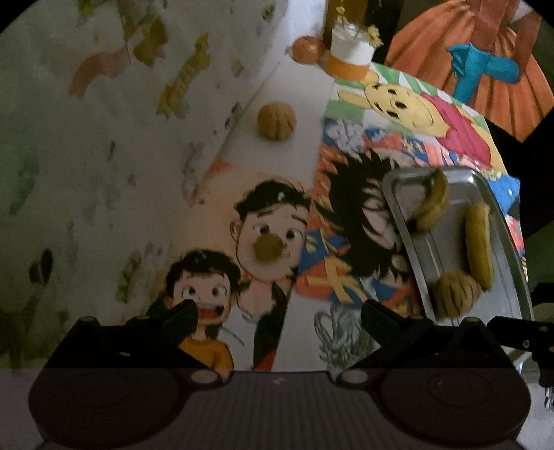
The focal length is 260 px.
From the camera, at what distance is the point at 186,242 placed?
25.6 centimetres

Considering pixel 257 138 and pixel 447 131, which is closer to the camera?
pixel 257 138

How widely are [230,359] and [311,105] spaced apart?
0.372 m

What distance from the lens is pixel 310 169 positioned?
312 millimetres

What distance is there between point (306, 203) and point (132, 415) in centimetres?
27.2

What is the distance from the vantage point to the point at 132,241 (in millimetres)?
150

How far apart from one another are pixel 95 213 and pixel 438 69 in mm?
862

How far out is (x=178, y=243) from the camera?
0.832ft

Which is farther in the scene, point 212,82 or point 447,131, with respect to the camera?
point 447,131

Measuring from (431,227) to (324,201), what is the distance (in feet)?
0.478

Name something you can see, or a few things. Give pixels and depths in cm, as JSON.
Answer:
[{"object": "cartoon-print cloth", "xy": [346, 277], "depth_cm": 25.5}, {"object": "white-and-orange jar", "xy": [350, 48], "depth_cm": 34.1}]

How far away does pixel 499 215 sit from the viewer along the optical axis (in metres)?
0.280

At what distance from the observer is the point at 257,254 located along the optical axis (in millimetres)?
251

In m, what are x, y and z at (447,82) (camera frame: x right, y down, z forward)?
(0.518, -0.483, 0.549)

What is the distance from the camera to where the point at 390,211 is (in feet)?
0.962

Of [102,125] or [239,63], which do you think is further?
[239,63]

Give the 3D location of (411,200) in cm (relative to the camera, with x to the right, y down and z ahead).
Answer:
(17.3, -5.1, 30.1)

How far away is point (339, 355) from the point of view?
22.2 centimetres
